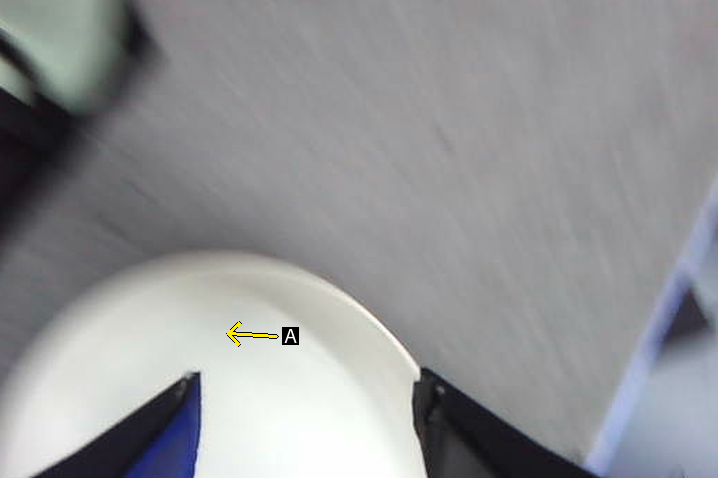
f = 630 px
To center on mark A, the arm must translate left.
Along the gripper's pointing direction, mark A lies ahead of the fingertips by 17.2 cm.
